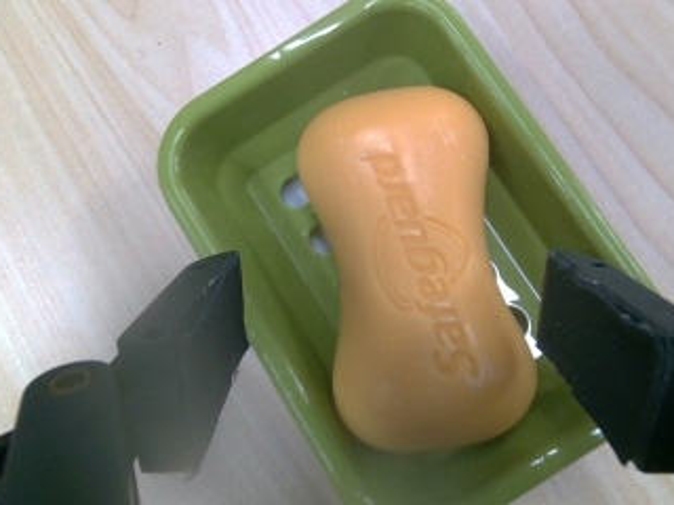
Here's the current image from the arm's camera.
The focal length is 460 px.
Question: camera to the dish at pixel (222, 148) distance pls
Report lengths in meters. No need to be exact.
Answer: 0.13 m.

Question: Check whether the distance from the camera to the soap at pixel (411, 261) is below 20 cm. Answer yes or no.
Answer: Yes.

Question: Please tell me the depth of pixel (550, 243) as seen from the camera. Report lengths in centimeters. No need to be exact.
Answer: 13 cm.

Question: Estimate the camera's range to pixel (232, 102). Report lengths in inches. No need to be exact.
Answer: 5 in.

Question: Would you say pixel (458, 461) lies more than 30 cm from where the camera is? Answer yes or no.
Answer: No.

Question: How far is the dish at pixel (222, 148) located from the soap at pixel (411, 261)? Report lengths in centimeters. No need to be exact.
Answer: 7 cm.

